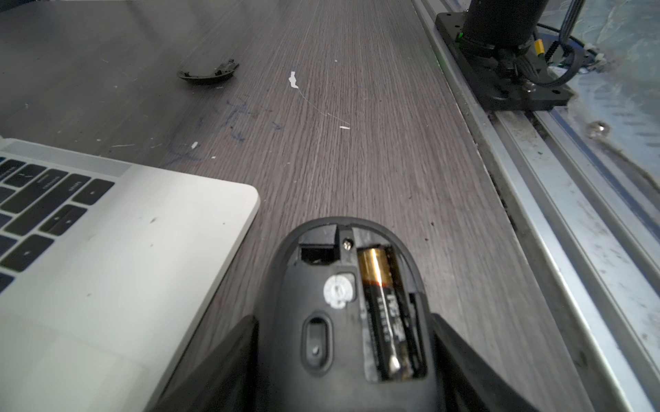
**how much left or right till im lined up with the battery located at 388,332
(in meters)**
0.017 m to the right

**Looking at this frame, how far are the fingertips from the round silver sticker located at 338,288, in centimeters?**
2.5 cm

